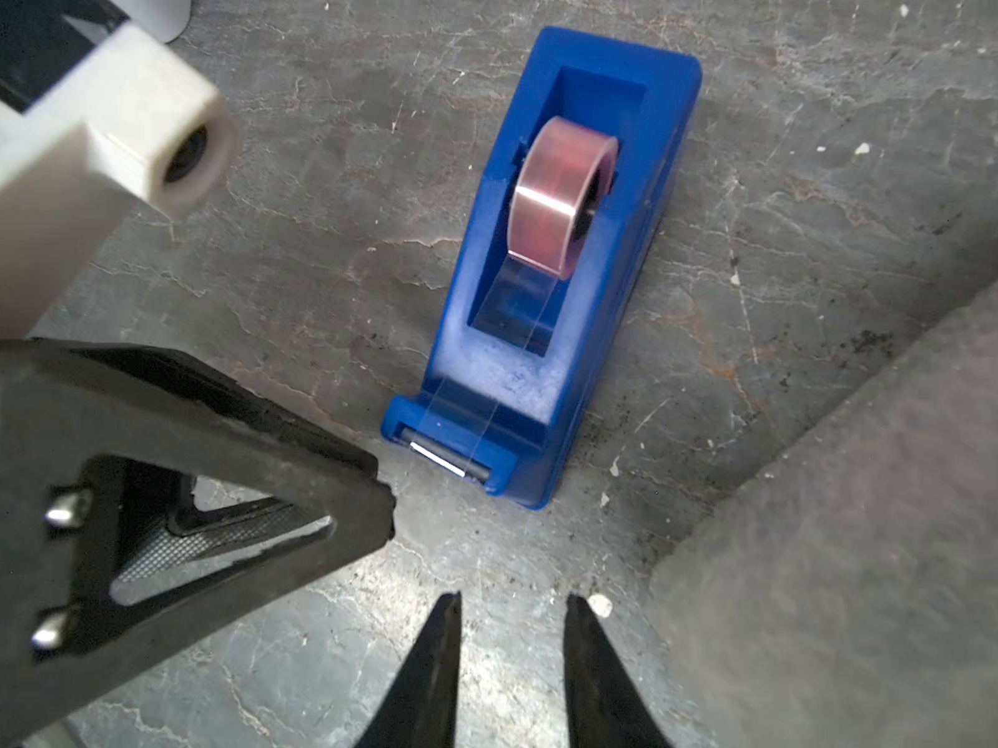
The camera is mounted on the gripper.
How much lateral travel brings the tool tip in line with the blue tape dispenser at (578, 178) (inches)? 0.6 in to the right
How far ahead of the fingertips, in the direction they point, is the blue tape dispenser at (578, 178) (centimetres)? 6.9 cm
